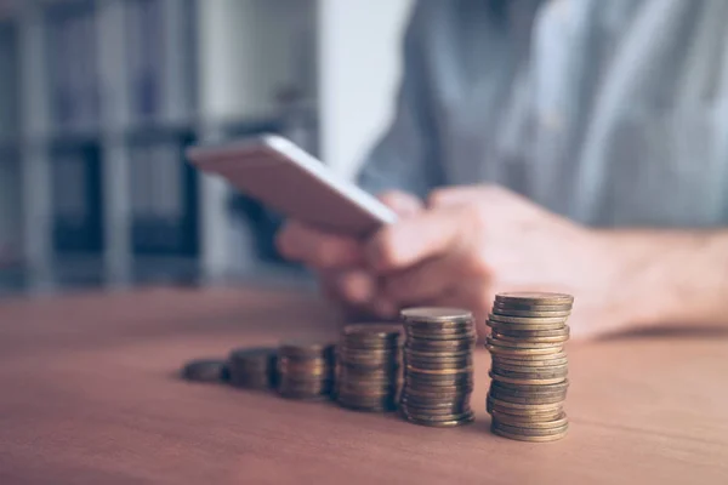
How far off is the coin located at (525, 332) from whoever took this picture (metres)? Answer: 0.365 metres
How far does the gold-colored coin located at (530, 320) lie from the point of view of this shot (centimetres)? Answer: 36.5 centimetres
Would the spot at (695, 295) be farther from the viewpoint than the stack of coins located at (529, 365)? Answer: yes
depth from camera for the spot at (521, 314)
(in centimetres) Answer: 36.6 centimetres
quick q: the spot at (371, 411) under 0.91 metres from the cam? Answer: yes
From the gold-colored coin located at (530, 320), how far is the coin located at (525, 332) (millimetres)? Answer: 4 millimetres
